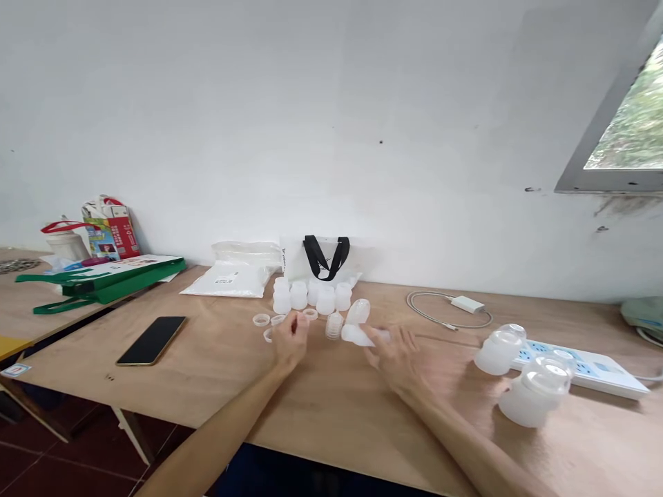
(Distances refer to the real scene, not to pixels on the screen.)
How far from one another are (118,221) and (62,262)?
0.893ft

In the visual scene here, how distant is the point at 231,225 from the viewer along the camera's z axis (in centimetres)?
78.7

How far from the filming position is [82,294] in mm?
591

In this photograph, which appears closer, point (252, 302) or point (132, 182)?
point (252, 302)

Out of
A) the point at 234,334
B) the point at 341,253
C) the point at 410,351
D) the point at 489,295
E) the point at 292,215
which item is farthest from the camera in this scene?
the point at 489,295

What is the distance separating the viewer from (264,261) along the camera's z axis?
84.1 cm

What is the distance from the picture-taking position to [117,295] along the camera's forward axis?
1.952ft

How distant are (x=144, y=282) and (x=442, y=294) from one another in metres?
1.03

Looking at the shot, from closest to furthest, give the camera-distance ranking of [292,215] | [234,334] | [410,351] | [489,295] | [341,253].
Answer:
[410,351]
[234,334]
[341,253]
[292,215]
[489,295]

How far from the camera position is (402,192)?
2.384ft

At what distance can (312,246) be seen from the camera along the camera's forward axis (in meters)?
0.60

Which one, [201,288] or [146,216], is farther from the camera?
[146,216]

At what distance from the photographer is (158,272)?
73.6 centimetres

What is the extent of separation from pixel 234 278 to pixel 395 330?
527mm

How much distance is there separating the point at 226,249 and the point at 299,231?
1.069 ft

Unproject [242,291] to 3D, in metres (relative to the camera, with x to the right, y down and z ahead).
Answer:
(-0.273, 0.175, 0.640)

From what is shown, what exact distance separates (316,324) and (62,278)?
76.8 cm

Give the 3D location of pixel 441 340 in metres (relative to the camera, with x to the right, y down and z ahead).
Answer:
(0.256, 0.288, 0.571)

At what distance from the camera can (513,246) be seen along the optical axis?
2.591ft

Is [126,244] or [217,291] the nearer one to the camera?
[217,291]

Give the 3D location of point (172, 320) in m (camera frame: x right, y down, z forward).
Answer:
(-0.432, 0.260, 0.536)

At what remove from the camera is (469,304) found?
2.359 ft

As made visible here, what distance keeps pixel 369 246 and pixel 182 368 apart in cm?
67.3
